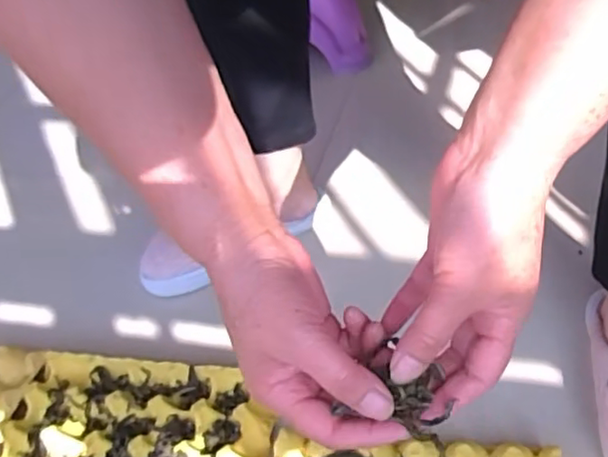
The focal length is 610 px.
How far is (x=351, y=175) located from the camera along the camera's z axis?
929mm

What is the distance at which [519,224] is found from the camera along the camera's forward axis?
0.891ft

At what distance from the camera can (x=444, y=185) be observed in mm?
298

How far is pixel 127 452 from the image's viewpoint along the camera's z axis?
0.626 metres

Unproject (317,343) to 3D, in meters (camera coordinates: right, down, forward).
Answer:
(0.008, 0.058, 0.302)

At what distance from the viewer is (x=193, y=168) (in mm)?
327

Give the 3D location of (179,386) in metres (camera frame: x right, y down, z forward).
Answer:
(-0.129, 0.175, 0.683)

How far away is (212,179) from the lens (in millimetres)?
328

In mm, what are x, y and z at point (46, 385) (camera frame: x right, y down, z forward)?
(-269, 176, 716)

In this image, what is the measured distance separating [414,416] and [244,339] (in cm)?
9.4

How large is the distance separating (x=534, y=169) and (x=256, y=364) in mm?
168

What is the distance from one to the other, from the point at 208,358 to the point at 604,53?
0.620 metres

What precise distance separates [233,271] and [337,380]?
0.076 meters

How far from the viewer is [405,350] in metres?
0.300

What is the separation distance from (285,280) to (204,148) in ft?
0.246

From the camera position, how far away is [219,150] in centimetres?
34.0

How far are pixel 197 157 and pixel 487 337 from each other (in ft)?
0.557

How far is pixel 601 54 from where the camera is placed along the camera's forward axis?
252mm
